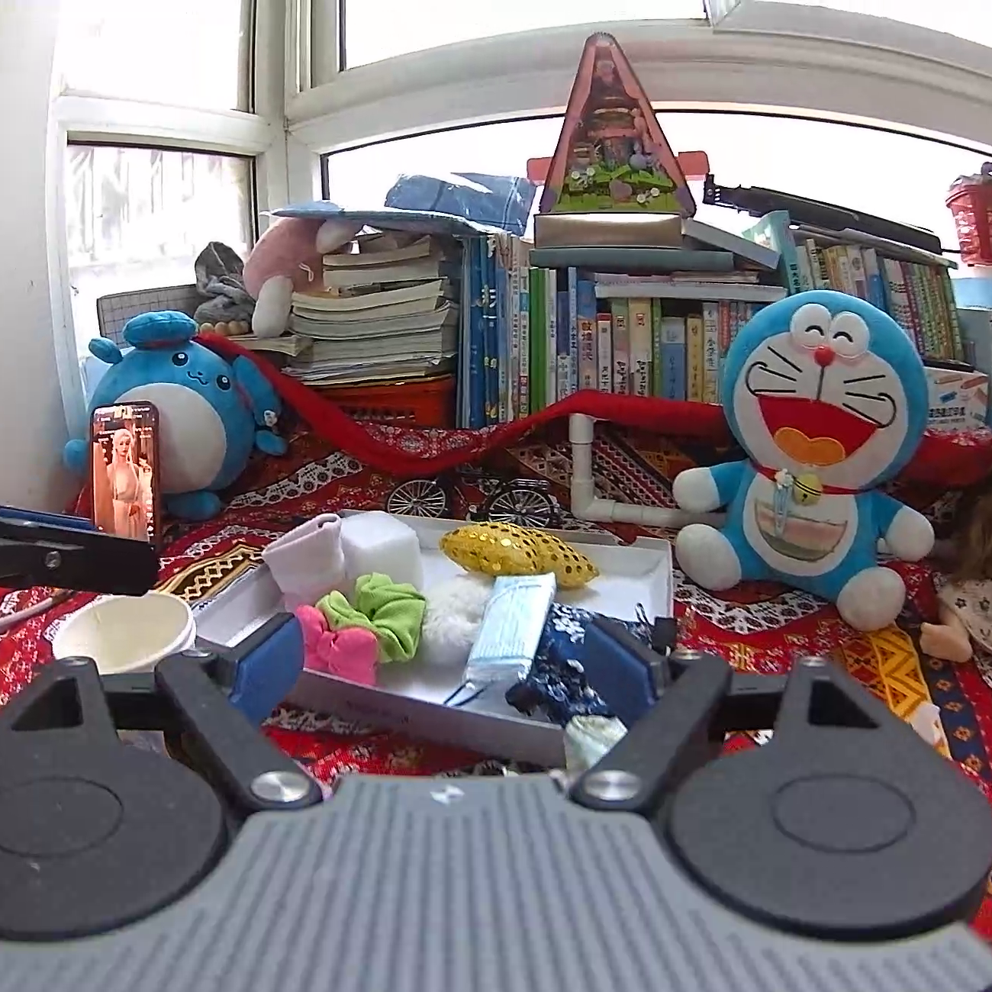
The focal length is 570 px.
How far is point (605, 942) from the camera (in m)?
0.033
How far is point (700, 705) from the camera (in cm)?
7.1
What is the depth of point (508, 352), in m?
0.594
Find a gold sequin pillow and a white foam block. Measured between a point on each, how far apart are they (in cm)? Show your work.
Gold sequin pillow: at (491, 549), depth ≈ 38.2 cm
White foam block: at (377, 542), depth ≈ 42.1 cm
Offset in the image plane ≈ 8.2 cm
Depth offset = 42.1 - 38.2 = 3.9 cm
Total distance = √(offset in the image plane² + depth offset²) = √(8.2² + 3.9²) = 9.1 cm
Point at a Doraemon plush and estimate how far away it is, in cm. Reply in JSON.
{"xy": [826, 404], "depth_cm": 33.4}
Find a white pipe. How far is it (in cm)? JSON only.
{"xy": [593, 507], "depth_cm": 57.7}
